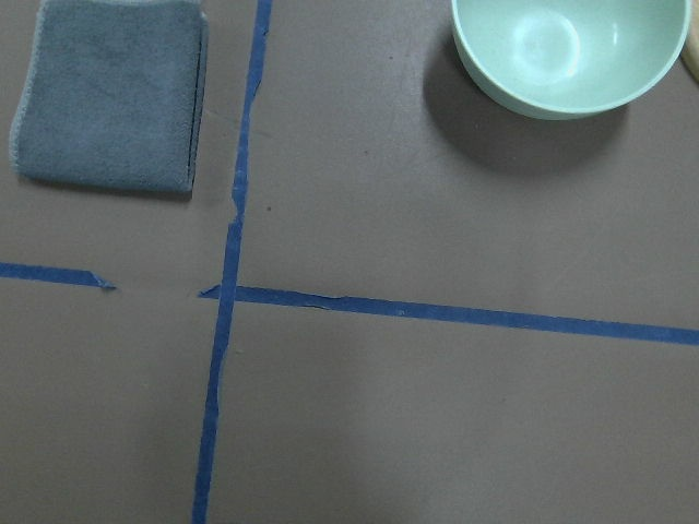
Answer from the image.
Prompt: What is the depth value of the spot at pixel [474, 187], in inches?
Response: I'd say 13.0 in.

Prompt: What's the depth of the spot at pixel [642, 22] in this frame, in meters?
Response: The spot at pixel [642, 22] sits about 0.307 m away.

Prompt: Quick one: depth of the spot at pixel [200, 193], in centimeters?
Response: Roughly 33.3 cm from the viewpoint.

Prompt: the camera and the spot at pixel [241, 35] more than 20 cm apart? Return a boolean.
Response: True

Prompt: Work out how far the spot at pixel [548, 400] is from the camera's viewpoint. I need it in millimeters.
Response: 322 mm from the camera.

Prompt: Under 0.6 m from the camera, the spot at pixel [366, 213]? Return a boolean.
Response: True

